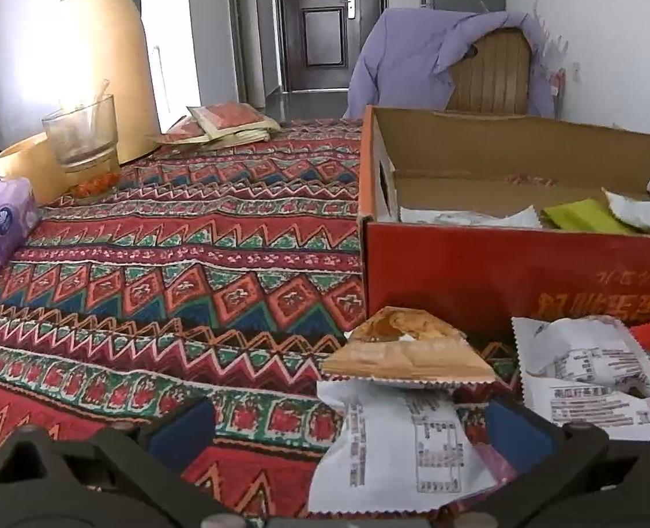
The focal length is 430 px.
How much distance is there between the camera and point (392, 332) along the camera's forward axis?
169mm

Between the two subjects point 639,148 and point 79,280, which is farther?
point 639,148

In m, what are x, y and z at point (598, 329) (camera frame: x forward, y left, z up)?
(0.170, -0.127, -0.029)

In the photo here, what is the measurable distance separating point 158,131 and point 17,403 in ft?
1.483

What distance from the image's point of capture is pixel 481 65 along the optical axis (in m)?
0.994

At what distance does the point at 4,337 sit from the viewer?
0.238 metres

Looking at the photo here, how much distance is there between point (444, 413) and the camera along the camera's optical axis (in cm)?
14.6

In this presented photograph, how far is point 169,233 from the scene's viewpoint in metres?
0.338

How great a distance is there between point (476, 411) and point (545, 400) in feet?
0.137

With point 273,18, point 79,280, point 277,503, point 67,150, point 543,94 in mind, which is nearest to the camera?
point 277,503

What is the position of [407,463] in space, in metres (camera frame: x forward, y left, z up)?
(0.128, -0.026, -0.065)

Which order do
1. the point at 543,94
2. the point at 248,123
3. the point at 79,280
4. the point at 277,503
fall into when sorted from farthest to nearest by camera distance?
1. the point at 543,94
2. the point at 248,123
3. the point at 79,280
4. the point at 277,503

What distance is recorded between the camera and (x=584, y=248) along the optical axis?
17.2 cm

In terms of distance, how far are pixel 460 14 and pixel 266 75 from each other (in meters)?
3.233

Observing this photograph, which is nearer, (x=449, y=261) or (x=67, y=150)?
(x=449, y=261)

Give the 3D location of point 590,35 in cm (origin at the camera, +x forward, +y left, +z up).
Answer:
(133.1, -105.5, 96.3)

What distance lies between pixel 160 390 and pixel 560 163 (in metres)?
0.389

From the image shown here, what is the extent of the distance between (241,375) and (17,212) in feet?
1.028

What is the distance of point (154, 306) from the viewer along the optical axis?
0.840ft

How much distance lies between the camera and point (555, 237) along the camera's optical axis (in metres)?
0.171

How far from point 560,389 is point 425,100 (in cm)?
103.2

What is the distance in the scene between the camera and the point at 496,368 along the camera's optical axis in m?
0.197

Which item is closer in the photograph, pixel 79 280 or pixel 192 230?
pixel 79 280
